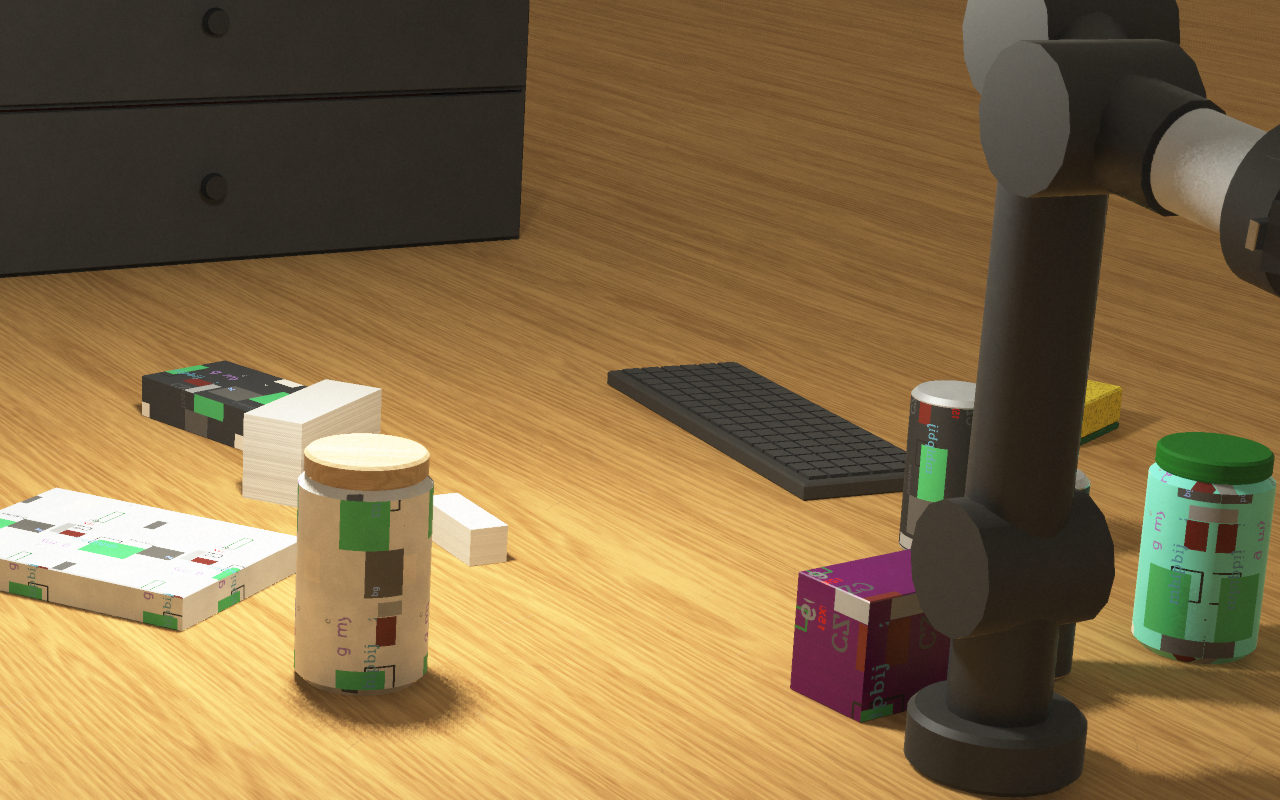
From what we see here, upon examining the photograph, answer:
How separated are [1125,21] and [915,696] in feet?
1.359

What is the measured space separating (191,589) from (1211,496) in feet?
2.157

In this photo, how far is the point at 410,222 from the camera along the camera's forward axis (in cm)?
284.9

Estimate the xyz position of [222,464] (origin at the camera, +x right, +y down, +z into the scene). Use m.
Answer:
(-0.323, 0.050, 2.045)

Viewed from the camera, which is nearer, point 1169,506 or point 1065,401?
point 1065,401

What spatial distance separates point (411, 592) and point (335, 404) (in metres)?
0.426

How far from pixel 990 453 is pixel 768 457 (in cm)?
63.0

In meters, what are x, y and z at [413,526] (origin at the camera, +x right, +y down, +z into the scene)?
(-0.135, 0.076, 1.576)

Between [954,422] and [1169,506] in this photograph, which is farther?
[954,422]

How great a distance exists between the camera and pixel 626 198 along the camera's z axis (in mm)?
3219

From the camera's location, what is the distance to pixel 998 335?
1459 mm

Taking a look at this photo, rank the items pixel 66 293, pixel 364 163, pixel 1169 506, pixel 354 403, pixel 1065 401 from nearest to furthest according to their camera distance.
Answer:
pixel 1065 401 < pixel 1169 506 < pixel 354 403 < pixel 66 293 < pixel 364 163

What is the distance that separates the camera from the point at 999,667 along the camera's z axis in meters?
1.500

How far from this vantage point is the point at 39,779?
1450mm

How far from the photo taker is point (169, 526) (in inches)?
71.47

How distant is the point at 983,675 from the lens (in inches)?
59.22

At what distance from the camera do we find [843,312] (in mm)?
2678
